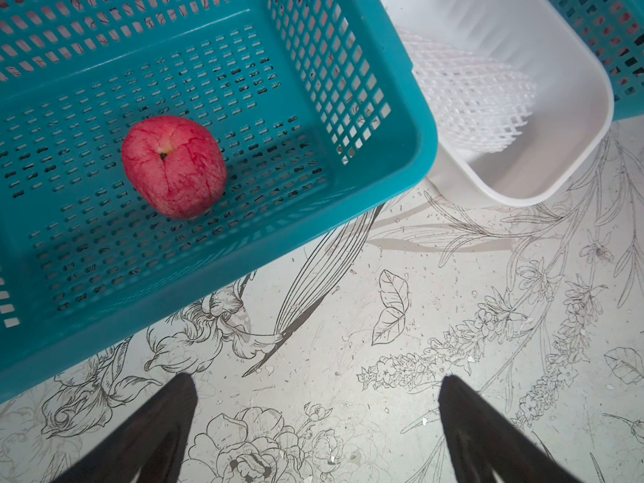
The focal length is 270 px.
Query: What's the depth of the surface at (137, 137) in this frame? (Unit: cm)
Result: Around 17.8 centimeters.
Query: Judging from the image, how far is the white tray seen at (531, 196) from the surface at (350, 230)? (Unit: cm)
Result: Approximately 14.9 centimeters.
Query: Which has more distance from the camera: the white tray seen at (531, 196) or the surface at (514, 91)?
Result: Looks like the surface at (514, 91).
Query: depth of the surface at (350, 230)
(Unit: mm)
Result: About 260 millimeters.
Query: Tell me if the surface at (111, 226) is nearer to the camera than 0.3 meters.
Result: Yes.
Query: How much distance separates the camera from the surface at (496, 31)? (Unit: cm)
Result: I'd estimate 27.0 centimeters.
